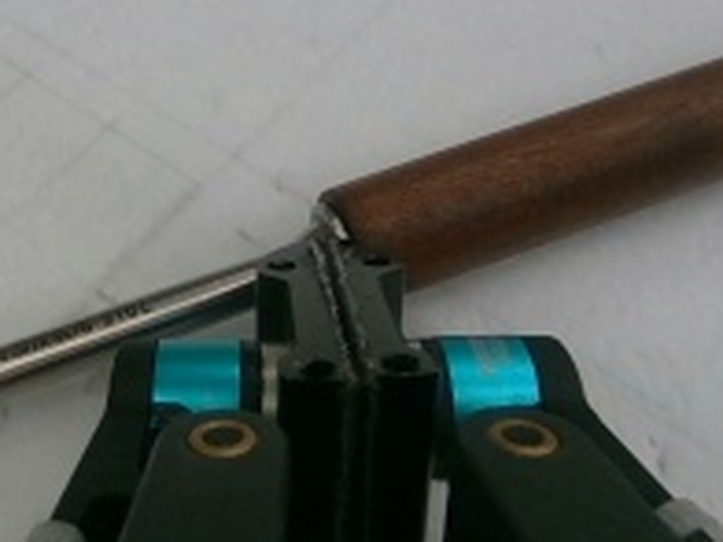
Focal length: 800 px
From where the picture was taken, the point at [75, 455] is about 10.1 centimetres away.
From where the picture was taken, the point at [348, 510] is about 7.8 centimetres away.
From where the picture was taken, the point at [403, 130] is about 13.5 centimetres away.
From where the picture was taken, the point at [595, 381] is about 11.5 centimetres away.
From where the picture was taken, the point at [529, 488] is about 6.4 centimetres away.
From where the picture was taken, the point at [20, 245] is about 11.6 centimetres away.
